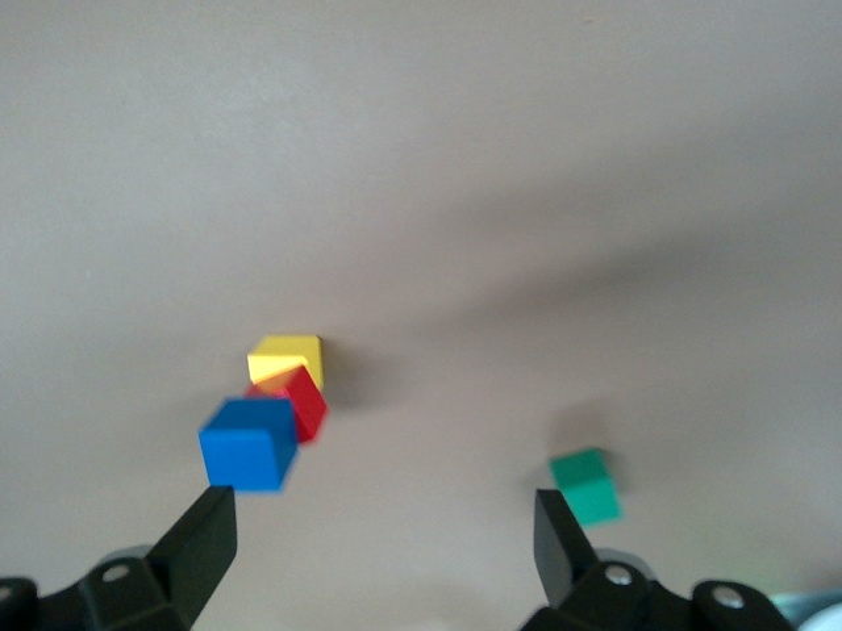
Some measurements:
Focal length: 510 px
If the green cube near (583,479) and the red block near (294,384) were packed in a box in reverse order from how the photo shows them, which side would the red block near (294,384) be on, right or left? Right.
With the camera turned upside down around its lens axis, which side of the blue block near (250,441) would the green cube near (583,479) be on, right or left? Left.
